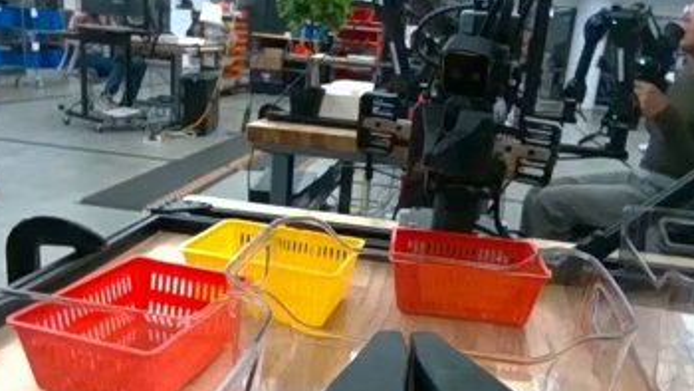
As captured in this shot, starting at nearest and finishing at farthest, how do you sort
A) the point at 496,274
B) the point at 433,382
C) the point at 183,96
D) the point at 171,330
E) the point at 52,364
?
the point at 433,382 → the point at 52,364 → the point at 171,330 → the point at 496,274 → the point at 183,96

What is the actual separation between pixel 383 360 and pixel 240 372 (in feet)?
1.31

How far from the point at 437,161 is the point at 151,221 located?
371mm

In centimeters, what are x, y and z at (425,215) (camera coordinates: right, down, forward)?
(10.2, 2.7, 83.9)

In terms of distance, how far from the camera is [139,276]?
59.1 centimetres

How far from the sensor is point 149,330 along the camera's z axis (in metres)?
0.54

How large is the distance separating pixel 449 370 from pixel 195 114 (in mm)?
6198

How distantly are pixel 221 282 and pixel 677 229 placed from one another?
515 millimetres

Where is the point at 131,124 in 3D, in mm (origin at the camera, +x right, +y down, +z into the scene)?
(-2005, -656, 6095)

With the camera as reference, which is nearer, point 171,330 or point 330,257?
point 171,330

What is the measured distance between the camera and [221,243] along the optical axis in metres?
0.67

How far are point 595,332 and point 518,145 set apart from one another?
19.9 centimetres

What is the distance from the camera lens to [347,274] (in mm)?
638

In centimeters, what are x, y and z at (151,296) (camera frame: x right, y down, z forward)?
(-17.8, 9.3, 58.3)

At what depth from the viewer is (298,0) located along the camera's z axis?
194.5 cm

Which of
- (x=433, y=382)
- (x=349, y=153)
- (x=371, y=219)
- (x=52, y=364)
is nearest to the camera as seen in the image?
(x=433, y=382)

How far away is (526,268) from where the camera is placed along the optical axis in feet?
2.08

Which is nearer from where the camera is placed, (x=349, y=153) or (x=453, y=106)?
(x=453, y=106)

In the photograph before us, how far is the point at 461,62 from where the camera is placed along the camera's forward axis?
673 mm

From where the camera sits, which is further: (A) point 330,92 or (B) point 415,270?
(A) point 330,92

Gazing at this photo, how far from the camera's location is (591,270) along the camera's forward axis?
2.383 ft

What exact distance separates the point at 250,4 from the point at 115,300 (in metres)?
5.16

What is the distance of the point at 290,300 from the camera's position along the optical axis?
0.59m
